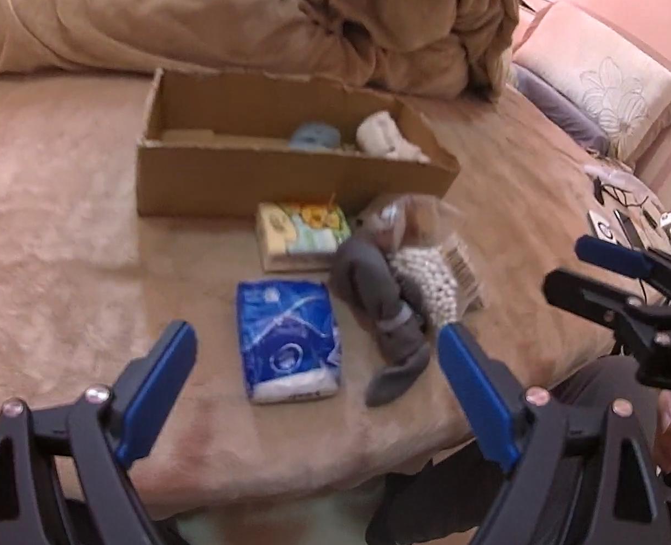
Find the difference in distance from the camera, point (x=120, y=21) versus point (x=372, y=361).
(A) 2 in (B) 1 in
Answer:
A
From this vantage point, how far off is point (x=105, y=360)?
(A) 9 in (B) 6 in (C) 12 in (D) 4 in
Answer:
B
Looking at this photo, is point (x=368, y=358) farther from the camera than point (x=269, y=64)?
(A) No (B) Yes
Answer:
A
